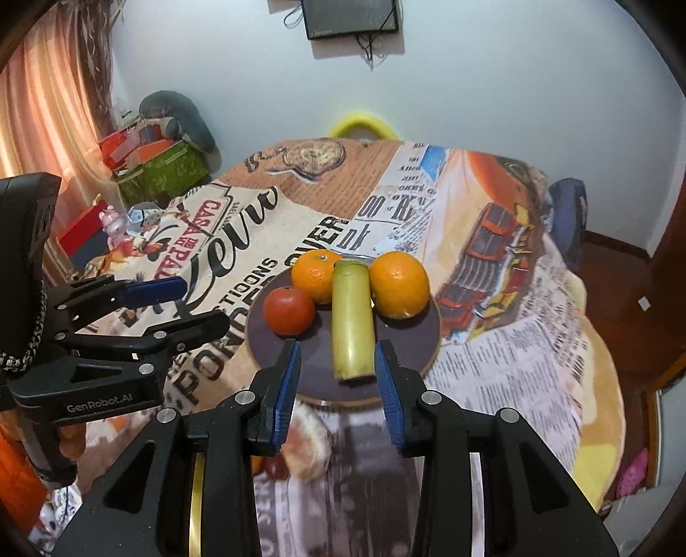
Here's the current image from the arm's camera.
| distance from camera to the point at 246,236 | 38.8 centimeters |
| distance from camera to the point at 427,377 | 22.0 centimeters |
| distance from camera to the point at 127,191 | 117.9 centimeters |
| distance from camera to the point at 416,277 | 23.4 centimeters |
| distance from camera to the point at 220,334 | 14.9 centimeters |
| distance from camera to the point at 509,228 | 32.6 centimeters |
